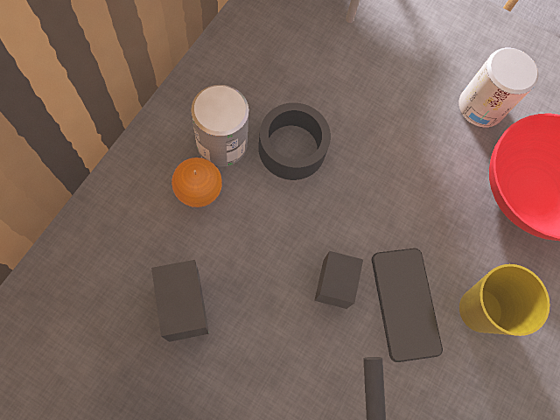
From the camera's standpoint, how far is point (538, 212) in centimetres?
80.9

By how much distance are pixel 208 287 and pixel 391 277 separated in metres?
0.252

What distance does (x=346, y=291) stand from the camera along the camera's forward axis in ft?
2.297

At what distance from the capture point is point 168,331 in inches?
25.30

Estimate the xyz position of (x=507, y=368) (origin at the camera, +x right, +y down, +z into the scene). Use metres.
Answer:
(0.307, 0.215, 0.739)

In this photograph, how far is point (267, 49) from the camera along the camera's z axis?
2.839 ft

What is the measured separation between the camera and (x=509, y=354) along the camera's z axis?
745 millimetres

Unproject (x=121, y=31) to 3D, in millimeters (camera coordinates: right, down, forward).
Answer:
(-189, -212, 652)

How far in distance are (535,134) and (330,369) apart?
0.460m

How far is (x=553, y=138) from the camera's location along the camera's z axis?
0.816 m

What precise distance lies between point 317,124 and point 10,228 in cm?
42.4

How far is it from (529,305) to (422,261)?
14.7 centimetres

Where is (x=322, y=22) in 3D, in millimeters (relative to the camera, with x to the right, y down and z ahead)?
(69, -305, 889)

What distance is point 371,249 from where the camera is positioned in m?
0.776

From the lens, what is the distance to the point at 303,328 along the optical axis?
0.735 meters

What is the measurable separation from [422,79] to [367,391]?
1.653 ft

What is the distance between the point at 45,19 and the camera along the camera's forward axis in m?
0.521
